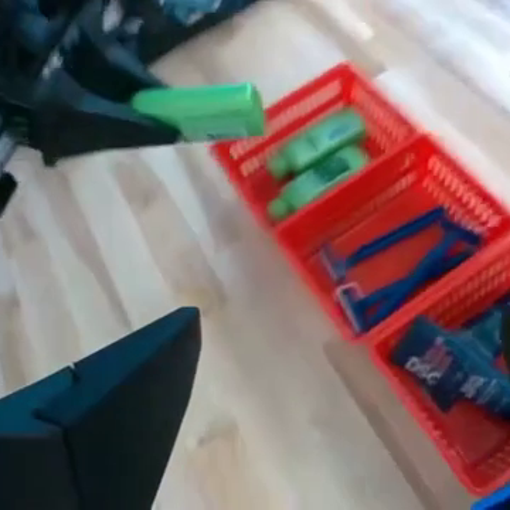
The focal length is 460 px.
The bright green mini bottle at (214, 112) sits 19.8 centimeters from the gripper's fingertips.
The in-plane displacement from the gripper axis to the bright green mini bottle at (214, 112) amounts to 7.0 centimeters left and 3.8 centimeters up.
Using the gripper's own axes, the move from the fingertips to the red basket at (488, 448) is 10.9 centimeters right, 18.6 centimeters down and 15.7 centimeters forward.
